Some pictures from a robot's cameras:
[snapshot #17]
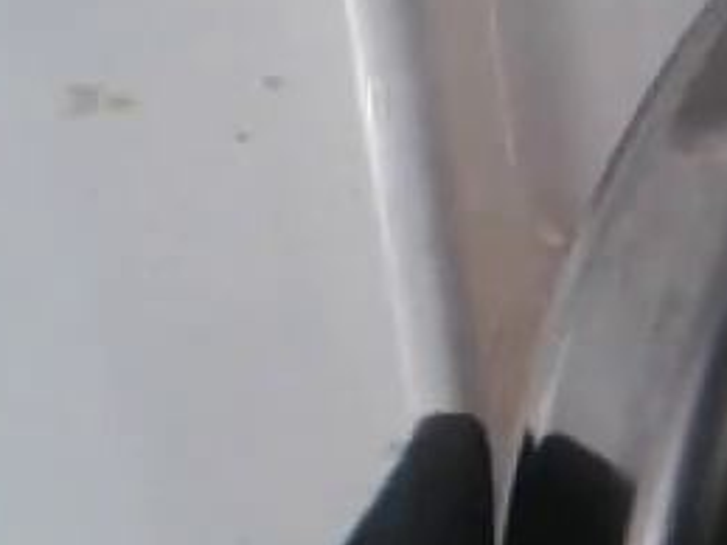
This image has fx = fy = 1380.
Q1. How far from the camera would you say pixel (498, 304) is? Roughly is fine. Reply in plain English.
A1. It's 18 cm away.

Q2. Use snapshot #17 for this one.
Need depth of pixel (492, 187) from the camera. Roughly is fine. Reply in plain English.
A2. Approximately 18 cm.

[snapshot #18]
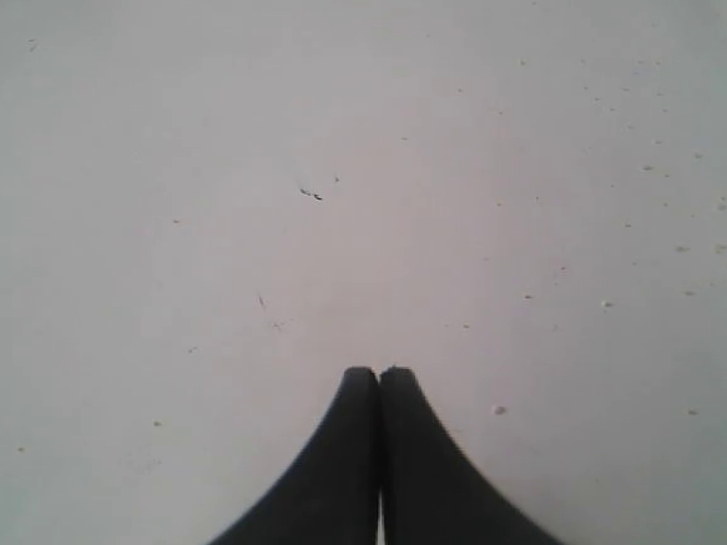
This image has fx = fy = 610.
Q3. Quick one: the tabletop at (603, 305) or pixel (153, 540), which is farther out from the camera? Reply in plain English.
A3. The tabletop at (603, 305), I'd say.

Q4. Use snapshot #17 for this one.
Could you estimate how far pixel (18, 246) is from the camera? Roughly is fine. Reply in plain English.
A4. 19 cm from the camera.

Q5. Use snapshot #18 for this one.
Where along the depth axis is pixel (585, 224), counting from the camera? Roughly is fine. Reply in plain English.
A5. The depth is 29 cm.

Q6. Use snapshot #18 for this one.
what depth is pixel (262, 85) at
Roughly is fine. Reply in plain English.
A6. Pixel (262, 85) sits about 38 cm away.

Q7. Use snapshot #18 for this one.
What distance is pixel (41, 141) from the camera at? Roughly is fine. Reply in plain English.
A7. Maybe 36 cm.

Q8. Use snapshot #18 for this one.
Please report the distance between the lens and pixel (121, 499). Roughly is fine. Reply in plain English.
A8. Depth: 22 cm.

